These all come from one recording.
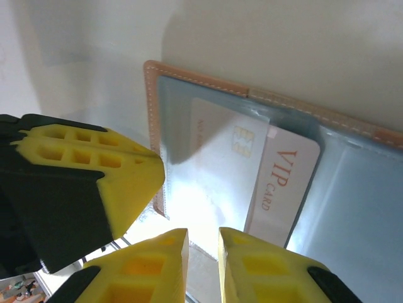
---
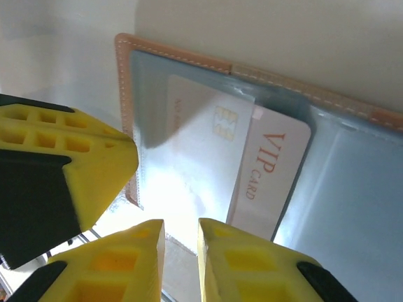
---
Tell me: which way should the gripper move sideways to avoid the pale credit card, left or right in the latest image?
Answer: Left.
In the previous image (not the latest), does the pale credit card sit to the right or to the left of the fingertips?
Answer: Right.
